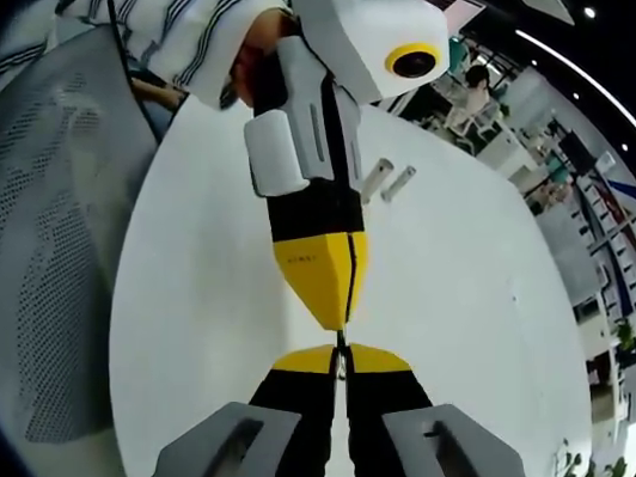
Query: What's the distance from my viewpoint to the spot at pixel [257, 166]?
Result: 9 centimeters
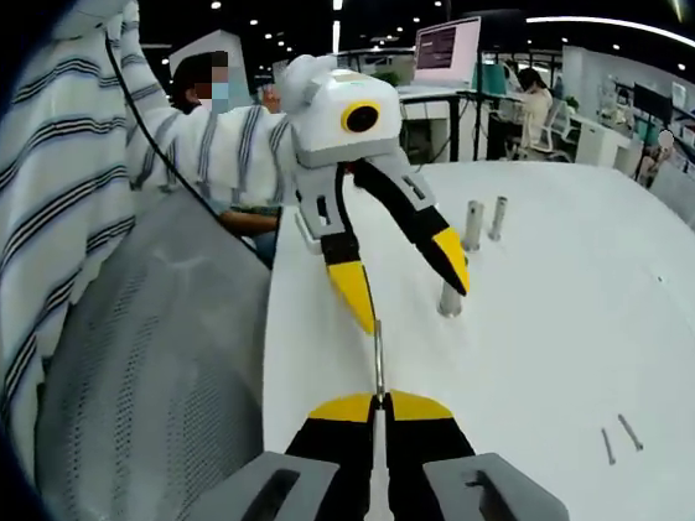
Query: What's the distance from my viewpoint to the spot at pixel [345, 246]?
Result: 16 centimeters
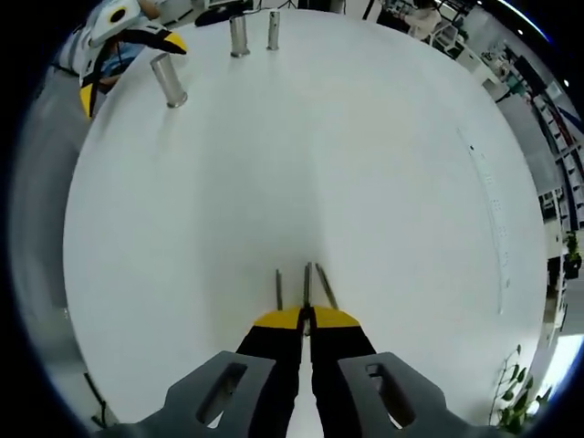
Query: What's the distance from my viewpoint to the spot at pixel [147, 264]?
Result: 11 centimeters
